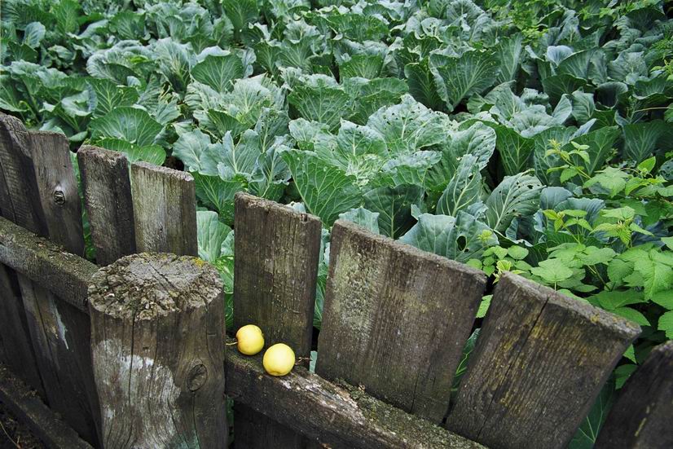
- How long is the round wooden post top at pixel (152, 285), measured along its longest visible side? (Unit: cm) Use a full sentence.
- The estimate for the length of the round wooden post top at pixel (152, 285) is 18.2 cm.
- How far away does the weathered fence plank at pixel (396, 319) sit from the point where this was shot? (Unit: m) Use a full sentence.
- In camera coordinates, the weathered fence plank at pixel (396, 319) has a depth of 0.841 m.
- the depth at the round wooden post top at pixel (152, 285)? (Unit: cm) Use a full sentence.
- The round wooden post top at pixel (152, 285) has a depth from the camera of 87.8 cm.
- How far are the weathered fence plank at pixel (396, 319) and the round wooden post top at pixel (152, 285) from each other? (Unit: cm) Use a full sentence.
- The weathered fence plank at pixel (396, 319) and the round wooden post top at pixel (152, 285) are 33.4 cm apart.
